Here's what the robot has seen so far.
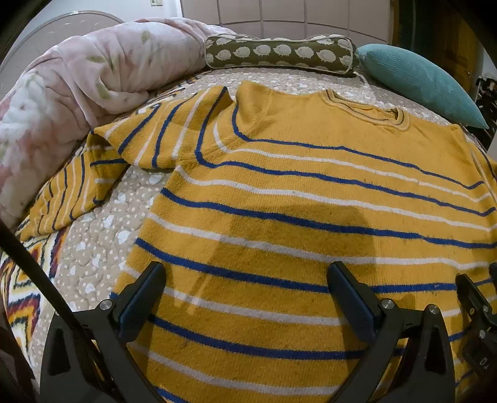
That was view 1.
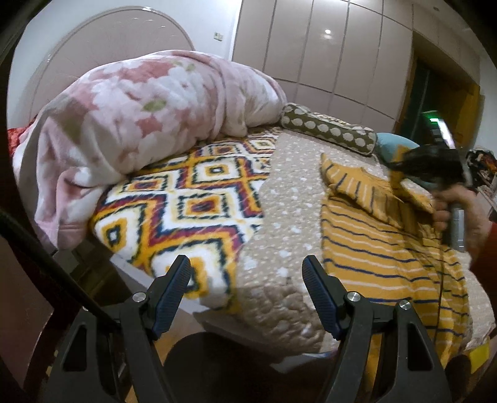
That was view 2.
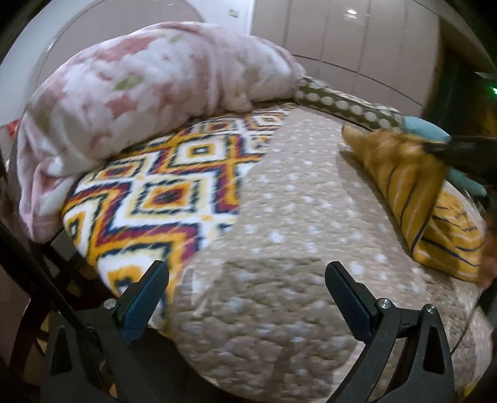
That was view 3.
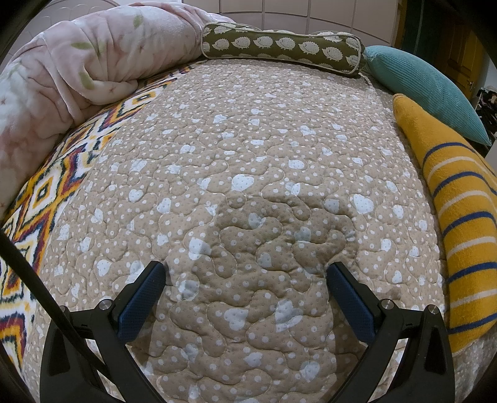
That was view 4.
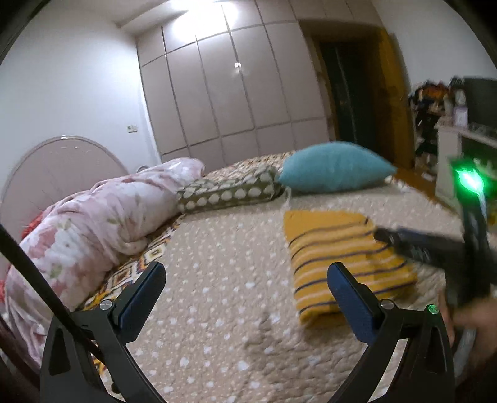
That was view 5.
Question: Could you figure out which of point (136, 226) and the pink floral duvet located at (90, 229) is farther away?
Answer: My answer is point (136, 226).

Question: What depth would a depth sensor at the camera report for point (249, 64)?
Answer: Roughly 175.4 cm from the viewpoint.

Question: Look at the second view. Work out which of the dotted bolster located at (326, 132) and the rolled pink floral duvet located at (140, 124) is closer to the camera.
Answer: It's the rolled pink floral duvet.

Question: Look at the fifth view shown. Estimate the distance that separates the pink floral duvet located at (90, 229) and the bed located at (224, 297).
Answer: About 43.4 cm.

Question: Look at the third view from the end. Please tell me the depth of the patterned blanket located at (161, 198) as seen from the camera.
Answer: It's 21.8 cm away.

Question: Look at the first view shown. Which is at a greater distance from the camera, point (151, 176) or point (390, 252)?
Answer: I think point (151, 176).

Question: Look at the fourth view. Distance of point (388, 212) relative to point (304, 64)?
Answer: 42.4 cm or so.

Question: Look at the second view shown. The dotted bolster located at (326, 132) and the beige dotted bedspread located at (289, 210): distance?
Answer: Looks like 52.3 cm.

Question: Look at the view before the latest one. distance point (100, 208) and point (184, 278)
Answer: Straight line: 9.8 cm.

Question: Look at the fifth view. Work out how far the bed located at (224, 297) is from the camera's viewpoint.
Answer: It's about 33.3 cm away.

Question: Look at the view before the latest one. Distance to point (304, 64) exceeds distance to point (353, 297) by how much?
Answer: It's 28.1 cm deeper.

